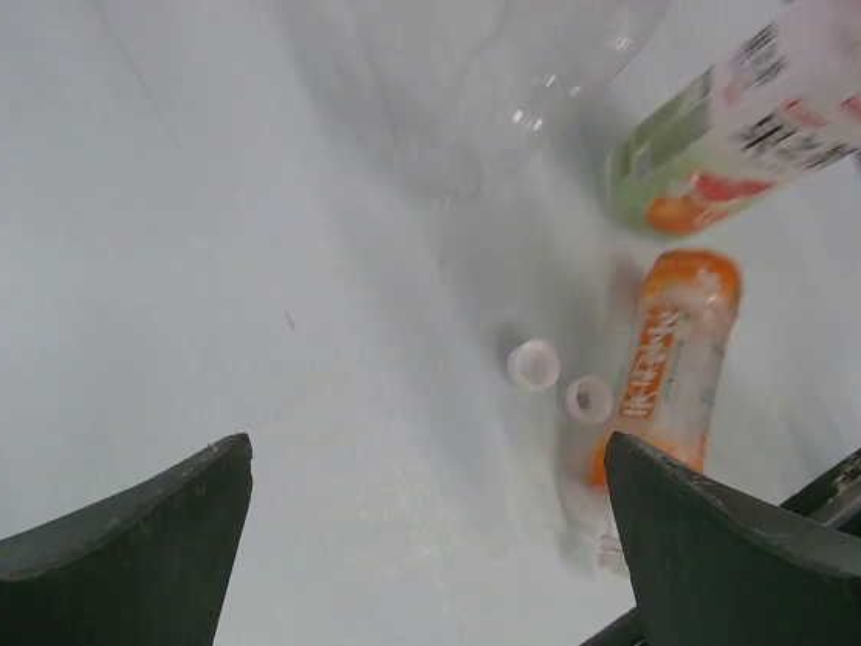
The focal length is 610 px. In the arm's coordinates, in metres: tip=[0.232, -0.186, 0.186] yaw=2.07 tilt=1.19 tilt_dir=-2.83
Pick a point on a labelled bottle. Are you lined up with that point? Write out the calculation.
Labelled bottle: at (827, 81)
Where the gripper would land if lowered straight down: (284, 497)
Offset right in the image ≈ 0.235 m
Offset up in the image ≈ 0.207 m
Image right, in the arm's axes = (cos(yaw), sin(yaw)) = (cos(2.07), sin(2.07)) = (-0.479, 0.878)
Image up, in the arm's axes = (-sin(yaw), cos(yaw)) = (-0.878, -0.479)
Move = offset right · image right + offset up · image up = 0.235 · (-0.479, 0.878) + 0.207 · (-0.878, -0.479) = (-0.294, 0.107) m
Target = tip + move = (0.232, -0.186) + (-0.294, 0.107) = (-0.062, -0.079) m
Length of the move = √((-0.294)² + 0.107²) = 0.313 m
Lined up (within 0.02 m)? 0.313 ≥ 0.02, so no
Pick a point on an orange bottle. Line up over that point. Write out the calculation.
Orange bottle: at (689, 295)
Where the gripper would land if lowered straight down: (284, 497)
Offset right in the image ≈ 0.240 m
Offset up in the image ≈ 0.130 m
Image right, in the arm's axes = (cos(yaw), sin(yaw)) = (cos(2.07), sin(2.07)) = (-0.479, 0.878)
Image up, in the arm's axes = (-sin(yaw), cos(yaw)) = (-0.878, -0.479)
Move = offset right · image right + offset up · image up = 0.240 · (-0.479, 0.878) + 0.130 · (-0.878, -0.479) = (-0.229, 0.148) m
Target = tip + move = (0.232, -0.186) + (-0.229, 0.148) = (0.003, -0.038) m
Length of the move = √((-0.229)² + 0.148²) = 0.273 m
Lined up before moving (within 0.02 m)? 0.273 ≥ 0.02, so no
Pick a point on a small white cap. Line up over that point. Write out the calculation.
Small white cap: at (531, 364)
Where the gripper would land if lowered straight down: (284, 497)
Offset right in the image ≈ 0.150 m
Offset up in the image ≈ 0.087 m
Image right, in the arm's axes = (cos(yaw), sin(yaw)) = (cos(2.07), sin(2.07)) = (-0.479, 0.878)
Image up, in the arm's axes = (-sin(yaw), cos(yaw)) = (-0.878, -0.479)
Move = offset right · image right + offset up · image up = 0.150 · (-0.479, 0.878) + 0.087 · (-0.878, -0.479) = (-0.148, 0.090) m
Target = tip + move = (0.232, -0.186) + (-0.148, 0.090) = (0.084, -0.096) m
Length of the move = √((-0.148)² + 0.090²) = 0.173 m
Lined up before moving (within 0.02 m)? 0.173 ≥ 0.02, so no
